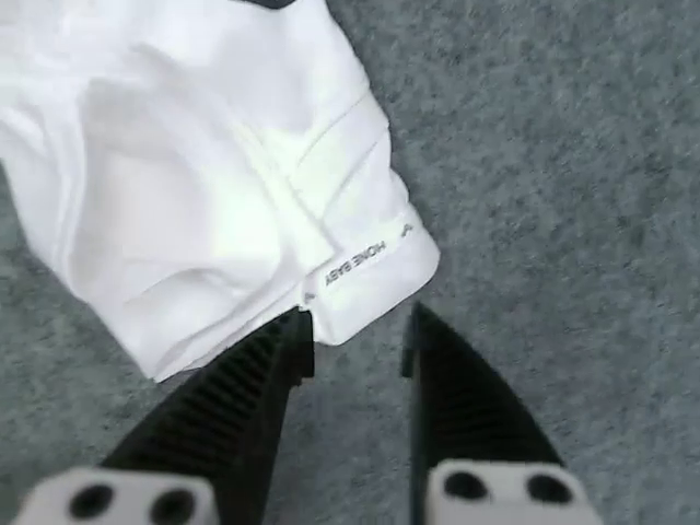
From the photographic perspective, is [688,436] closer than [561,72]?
No

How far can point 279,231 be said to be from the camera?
20.0 centimetres

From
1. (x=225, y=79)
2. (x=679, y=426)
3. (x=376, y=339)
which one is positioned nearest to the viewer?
(x=225, y=79)

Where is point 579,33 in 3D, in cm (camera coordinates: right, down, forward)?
(9.0, -8.5, 19.1)

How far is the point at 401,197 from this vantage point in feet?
0.627

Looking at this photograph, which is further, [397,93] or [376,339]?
[376,339]

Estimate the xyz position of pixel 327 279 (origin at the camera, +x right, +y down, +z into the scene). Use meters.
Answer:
(-0.006, 0.009, 0.197)

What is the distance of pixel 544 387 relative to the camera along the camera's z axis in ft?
0.845

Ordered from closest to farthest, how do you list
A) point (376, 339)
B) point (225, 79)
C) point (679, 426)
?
point (225, 79) < point (376, 339) < point (679, 426)

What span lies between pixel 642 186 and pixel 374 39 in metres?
0.134

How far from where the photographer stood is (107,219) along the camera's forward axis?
7.52 inches

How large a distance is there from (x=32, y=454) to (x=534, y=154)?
264 mm

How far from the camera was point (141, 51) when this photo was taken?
16.8 centimetres

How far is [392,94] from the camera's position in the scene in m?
0.191

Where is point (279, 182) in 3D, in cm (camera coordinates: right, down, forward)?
(-2.5, -2.9, 19.4)

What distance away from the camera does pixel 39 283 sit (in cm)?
20.2

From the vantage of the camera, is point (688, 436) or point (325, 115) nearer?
point (325, 115)

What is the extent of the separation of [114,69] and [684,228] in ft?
0.808

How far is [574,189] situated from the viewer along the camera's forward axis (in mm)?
216

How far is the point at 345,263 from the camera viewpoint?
19.3 cm

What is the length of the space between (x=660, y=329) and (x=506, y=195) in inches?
4.57

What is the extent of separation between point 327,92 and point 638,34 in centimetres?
12.4

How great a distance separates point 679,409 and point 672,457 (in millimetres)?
38
